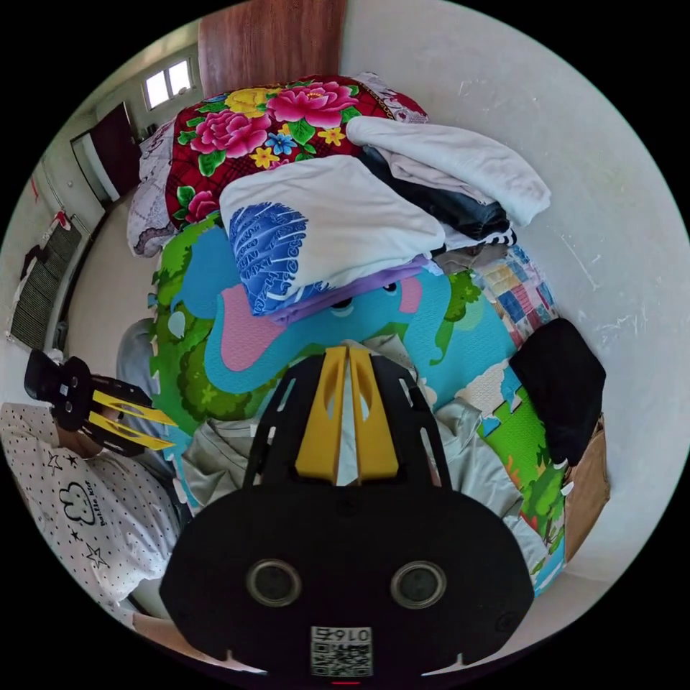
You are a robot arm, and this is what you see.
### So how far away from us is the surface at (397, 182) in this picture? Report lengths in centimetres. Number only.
38.1

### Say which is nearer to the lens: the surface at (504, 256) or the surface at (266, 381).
surface at (266, 381)

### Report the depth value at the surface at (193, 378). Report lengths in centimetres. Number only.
35.0

